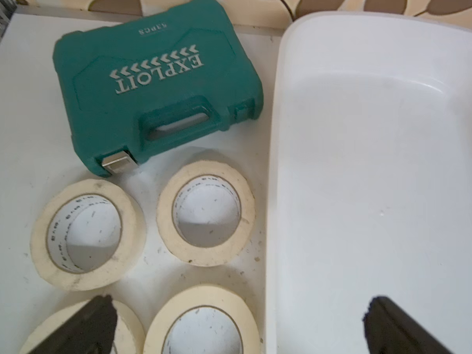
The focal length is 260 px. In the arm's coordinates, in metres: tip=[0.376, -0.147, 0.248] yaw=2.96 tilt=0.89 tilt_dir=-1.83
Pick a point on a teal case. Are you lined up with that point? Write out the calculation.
Teal case: pixel (151, 90)
Where the gripper would land, going straight down: (224, 294)
Gap right in the picture ≈ -0.098 m
Gap up in the picture ≈ 0.221 m
Picture right, in the arm's axes = (cos(yaw), sin(yaw)) = (cos(2.96), sin(2.96)) = (-0.984, 0.181)
Picture up, in the arm's axes = (-sin(yaw), cos(yaw)) = (-0.181, -0.984)
Move = gap right * picture right + gap up * picture up = -0.098 * (-0.984, 0.181) + 0.221 * (-0.181, -0.984) = (0.056, -0.235) m
New position = tip + move = (0.376, -0.147) + (0.056, -0.235) = (0.432, -0.382) m
Distance to move = sqrt(0.056^2 + (-0.235)^2) = 0.242 m
Lined up (within 0.02 m)? 0.242 >= 0.02, so no
